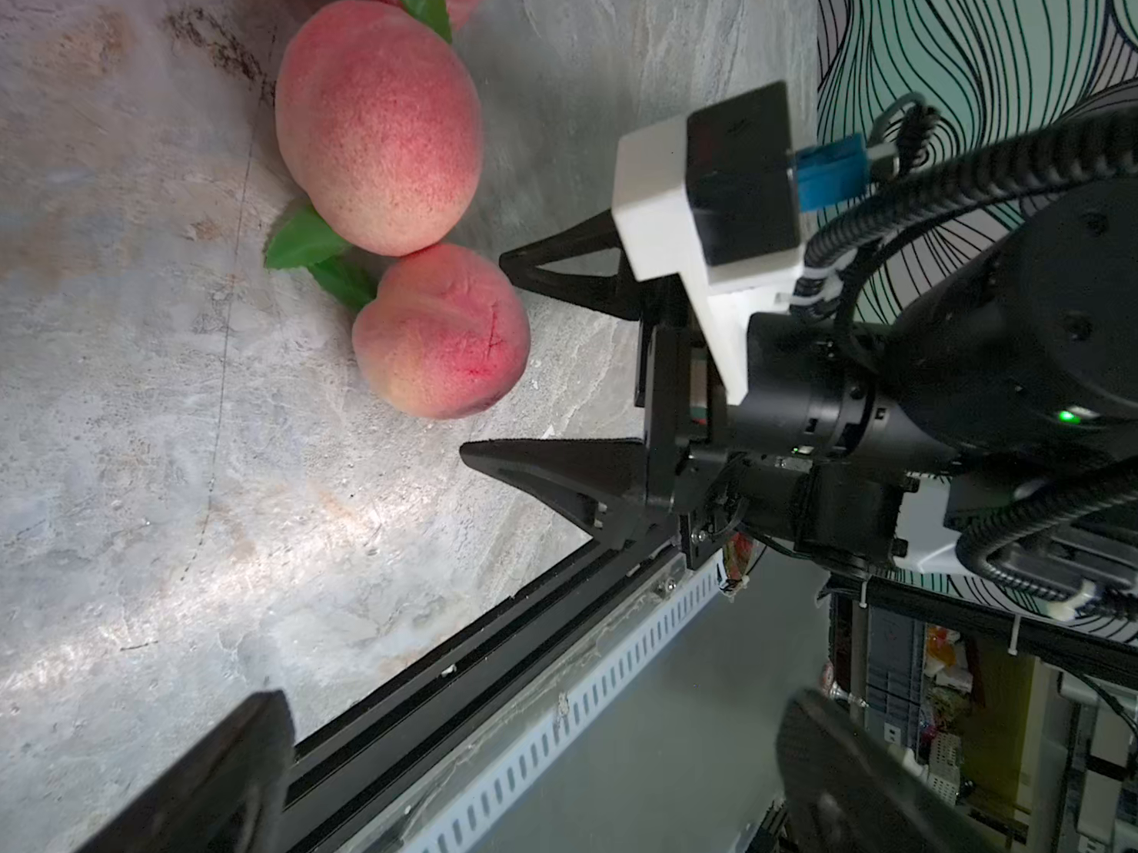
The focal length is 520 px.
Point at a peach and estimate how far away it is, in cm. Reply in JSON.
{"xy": [444, 327], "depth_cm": 20.4}
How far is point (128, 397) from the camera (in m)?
0.194
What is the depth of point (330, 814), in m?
0.259
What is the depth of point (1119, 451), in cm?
16.7
